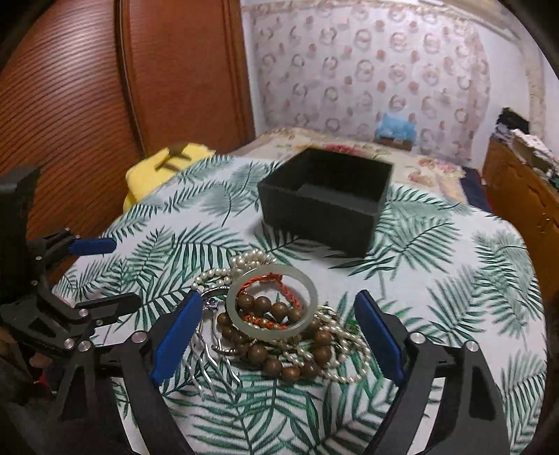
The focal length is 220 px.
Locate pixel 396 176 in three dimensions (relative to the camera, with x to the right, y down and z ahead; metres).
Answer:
(0.580, -0.293, 0.916)

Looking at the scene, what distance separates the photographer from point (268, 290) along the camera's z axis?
0.635ft

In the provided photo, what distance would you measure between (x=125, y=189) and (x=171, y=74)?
0.58 meters

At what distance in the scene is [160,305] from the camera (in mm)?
188

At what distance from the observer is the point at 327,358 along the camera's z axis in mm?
133

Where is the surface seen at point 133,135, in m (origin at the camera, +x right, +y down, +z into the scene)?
(-0.627, -0.433, 0.704)

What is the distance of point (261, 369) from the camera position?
14.0 centimetres

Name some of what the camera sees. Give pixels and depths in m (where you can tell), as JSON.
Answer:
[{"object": "red braided cord", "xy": [288, 294]}, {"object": "pale jade bangle", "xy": [272, 302]}, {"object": "yellow plush toy", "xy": [167, 161], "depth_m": 0.658}, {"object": "silver hair comb", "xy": [213, 364], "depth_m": 0.145}, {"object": "floral bedspread", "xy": [349, 147], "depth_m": 1.178}, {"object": "pearl necklace", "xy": [244, 266]}]

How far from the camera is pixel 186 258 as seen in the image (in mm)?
235

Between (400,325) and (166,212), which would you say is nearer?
(400,325)

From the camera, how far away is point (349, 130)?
185.3 centimetres

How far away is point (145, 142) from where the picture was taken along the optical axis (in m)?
0.74

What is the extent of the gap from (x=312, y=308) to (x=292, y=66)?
2.27 meters

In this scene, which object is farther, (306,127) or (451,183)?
(306,127)

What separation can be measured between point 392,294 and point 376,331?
111 millimetres

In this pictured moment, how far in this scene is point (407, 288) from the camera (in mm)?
175

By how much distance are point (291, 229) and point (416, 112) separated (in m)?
2.03

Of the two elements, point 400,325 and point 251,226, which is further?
point 251,226
